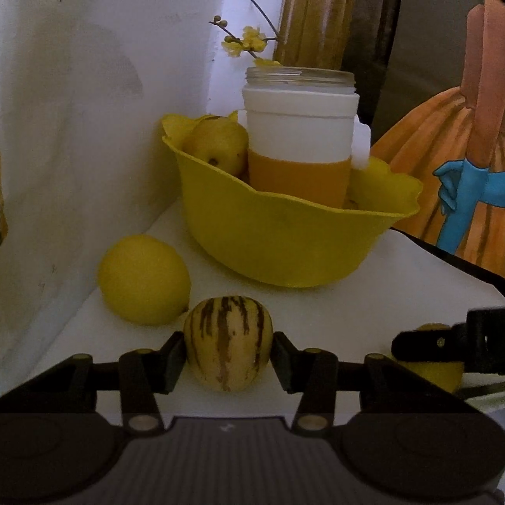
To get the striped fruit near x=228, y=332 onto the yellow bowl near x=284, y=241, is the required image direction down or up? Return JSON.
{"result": "up"}

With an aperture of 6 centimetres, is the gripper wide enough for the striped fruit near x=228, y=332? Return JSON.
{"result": true}

